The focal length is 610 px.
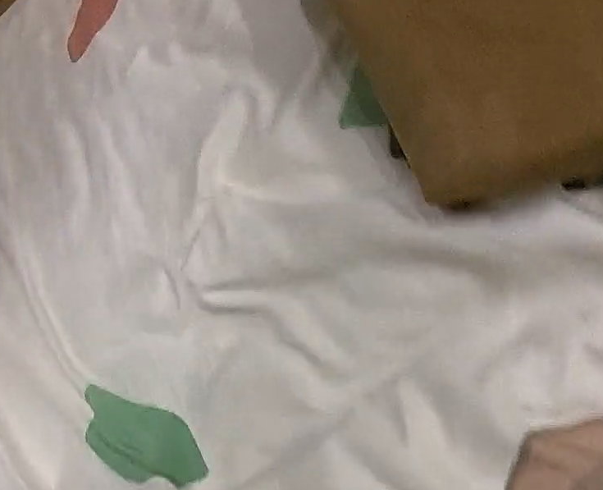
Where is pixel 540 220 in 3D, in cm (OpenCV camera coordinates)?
(8.2, -1.1, 20.2)

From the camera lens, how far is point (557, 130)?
181 millimetres

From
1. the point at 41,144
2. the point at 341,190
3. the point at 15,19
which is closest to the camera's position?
the point at 341,190

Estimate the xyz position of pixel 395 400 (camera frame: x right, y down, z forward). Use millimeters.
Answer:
(35, 57, 220)

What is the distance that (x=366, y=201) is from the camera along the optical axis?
248 mm

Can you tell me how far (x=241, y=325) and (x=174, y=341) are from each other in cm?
4.0

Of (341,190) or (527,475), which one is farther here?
(341,190)

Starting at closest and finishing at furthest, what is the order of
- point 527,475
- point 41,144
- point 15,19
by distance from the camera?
point 527,475 → point 41,144 → point 15,19

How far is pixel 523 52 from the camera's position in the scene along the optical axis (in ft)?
0.59

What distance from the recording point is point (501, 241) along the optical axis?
0.21m

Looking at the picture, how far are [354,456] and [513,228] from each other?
0.10 metres

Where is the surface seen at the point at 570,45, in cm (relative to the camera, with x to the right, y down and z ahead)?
(8.3, -6.7, 17.4)

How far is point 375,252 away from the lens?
238 millimetres

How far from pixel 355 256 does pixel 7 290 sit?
9.46 inches

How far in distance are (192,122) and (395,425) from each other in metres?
0.19

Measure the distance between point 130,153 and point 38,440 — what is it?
17.2 cm

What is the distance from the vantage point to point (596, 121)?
0.18m

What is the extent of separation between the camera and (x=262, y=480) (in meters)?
0.24

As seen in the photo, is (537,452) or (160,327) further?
(160,327)

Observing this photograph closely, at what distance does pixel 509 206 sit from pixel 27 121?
0.34 meters

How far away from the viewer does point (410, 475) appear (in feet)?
0.68

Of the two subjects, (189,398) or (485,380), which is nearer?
(485,380)

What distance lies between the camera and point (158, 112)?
33.5cm
